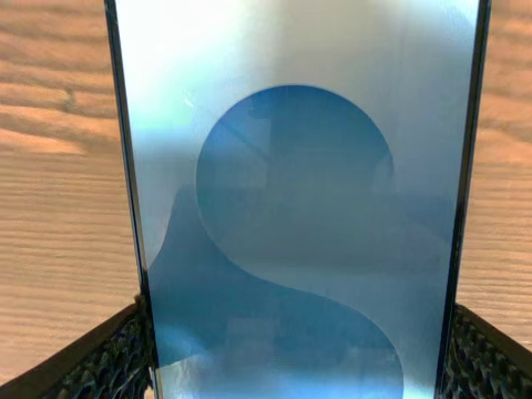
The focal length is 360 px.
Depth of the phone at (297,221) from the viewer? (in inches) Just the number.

3.2

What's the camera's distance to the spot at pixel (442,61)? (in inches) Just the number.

2.8

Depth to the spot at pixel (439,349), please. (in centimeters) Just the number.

8.7

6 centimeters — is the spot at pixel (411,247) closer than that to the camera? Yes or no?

No

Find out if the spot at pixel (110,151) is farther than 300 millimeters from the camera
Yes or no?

No

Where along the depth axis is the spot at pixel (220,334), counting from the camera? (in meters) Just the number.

0.092

